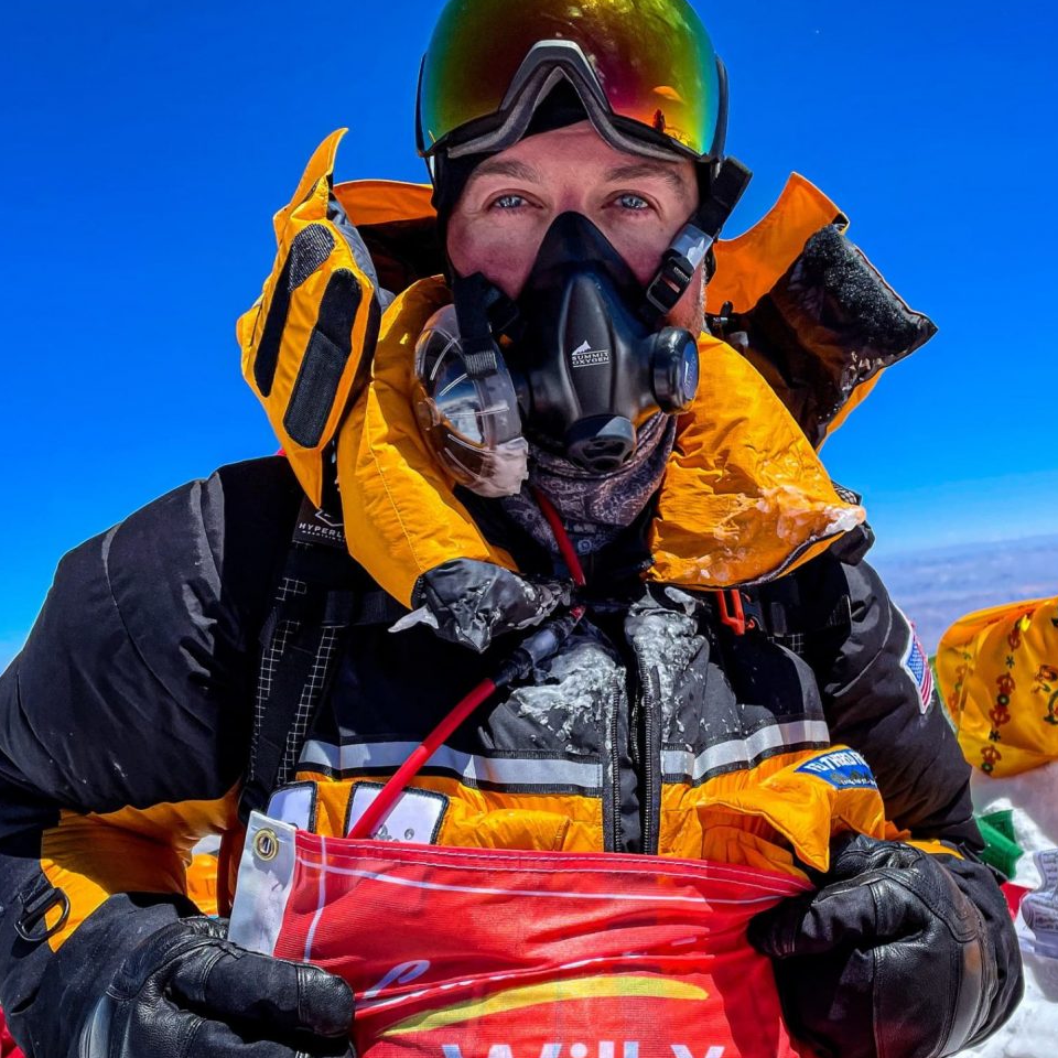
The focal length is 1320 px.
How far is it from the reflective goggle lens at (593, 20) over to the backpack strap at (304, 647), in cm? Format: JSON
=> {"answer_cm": 43.2}
